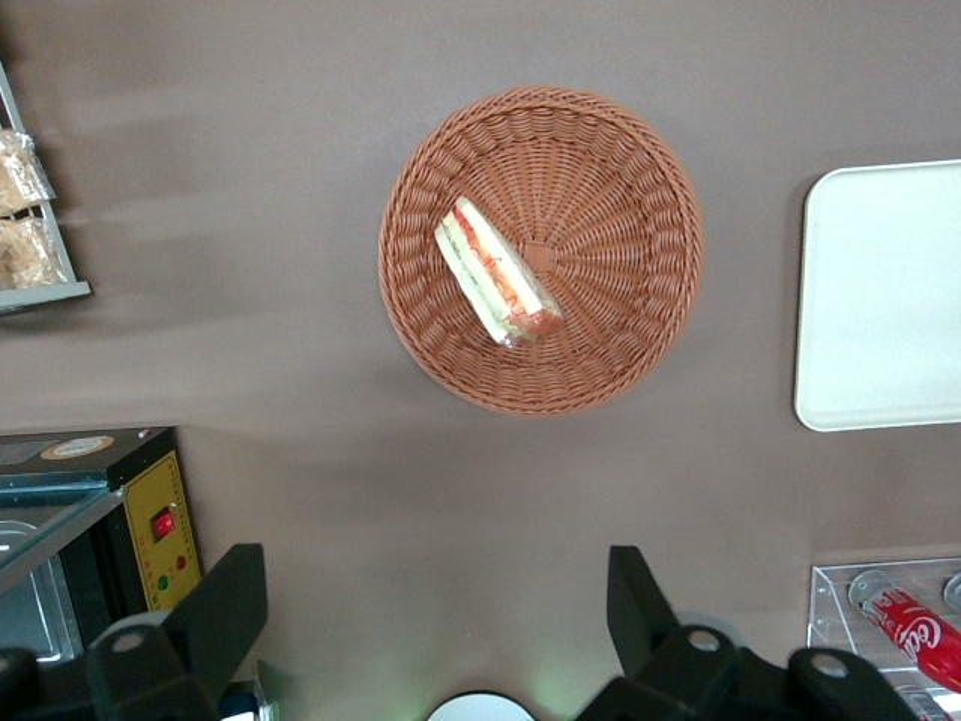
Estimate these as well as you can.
Distance (the sandwich seen at (x=496, y=274), the basket seen at (x=631, y=181)) (inches)	6.8
the basket est. width (inches)	11.5
the basket distance to camera (inches)	21.5
viewer distance to the sandwich (inches)	19.0
